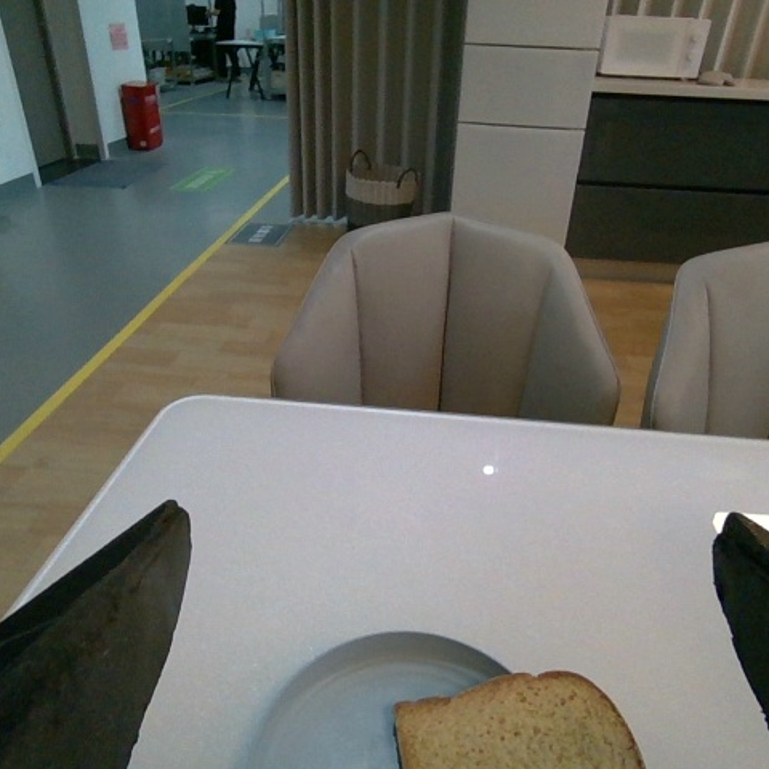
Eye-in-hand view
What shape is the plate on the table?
Round
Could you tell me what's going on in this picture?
A gripper's two dark fingers reach over a white table with food on a plate, with upholstered chairs, a curtain and cabinets beyond.
how far up or down should you move the gripper, in its own frame, to line up on the plate at (x=343, y=704)? Answer in inches.
down 13.5
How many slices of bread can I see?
One slice
